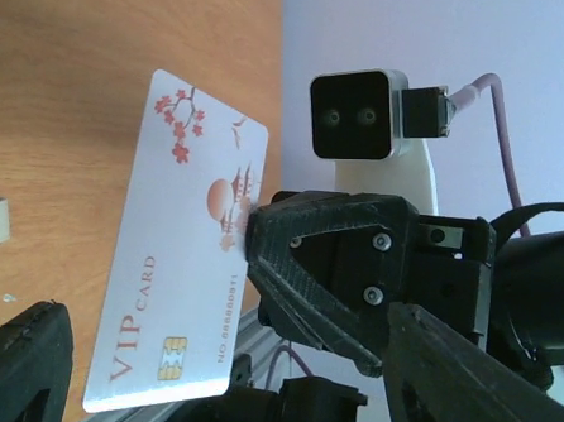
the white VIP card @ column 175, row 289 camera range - 13 centimeters
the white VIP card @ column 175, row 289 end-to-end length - 8 centimeters
